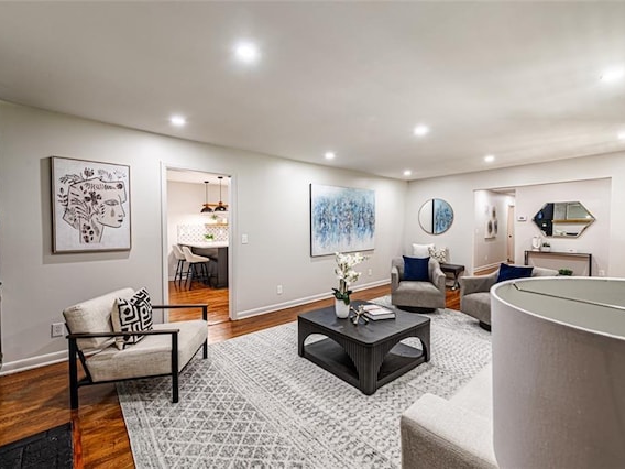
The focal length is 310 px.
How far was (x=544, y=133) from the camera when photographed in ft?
11.9

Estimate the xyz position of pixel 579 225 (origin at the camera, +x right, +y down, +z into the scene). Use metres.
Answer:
(5.18, -0.18, 5.93)

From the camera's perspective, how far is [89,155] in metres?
3.16

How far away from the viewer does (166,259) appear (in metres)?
3.65

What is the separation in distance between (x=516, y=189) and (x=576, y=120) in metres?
4.05

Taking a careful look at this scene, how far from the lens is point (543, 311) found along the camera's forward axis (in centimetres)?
75

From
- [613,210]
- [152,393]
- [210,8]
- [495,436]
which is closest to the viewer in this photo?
[495,436]

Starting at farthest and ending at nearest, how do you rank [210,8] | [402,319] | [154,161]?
[154,161], [402,319], [210,8]

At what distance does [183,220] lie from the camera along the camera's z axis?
7.59 m

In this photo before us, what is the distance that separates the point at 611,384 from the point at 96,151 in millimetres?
4005

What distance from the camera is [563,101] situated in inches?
107

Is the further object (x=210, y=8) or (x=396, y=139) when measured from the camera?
(x=396, y=139)

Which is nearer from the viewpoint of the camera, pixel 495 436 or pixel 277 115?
pixel 495 436

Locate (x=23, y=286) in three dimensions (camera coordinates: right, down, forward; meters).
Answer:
(-2.71, 0.49, 2.86)

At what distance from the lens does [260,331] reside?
3.82 metres

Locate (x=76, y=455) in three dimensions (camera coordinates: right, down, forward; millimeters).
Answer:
(-1412, 1319, 1827)

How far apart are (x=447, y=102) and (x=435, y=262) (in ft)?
8.70

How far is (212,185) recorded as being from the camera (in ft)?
26.0

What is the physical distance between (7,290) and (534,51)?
15.2ft

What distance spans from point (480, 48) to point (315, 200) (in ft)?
11.7

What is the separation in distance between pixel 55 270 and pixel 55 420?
1466 millimetres

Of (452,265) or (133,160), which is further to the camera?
(452,265)

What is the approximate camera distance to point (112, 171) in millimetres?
3285
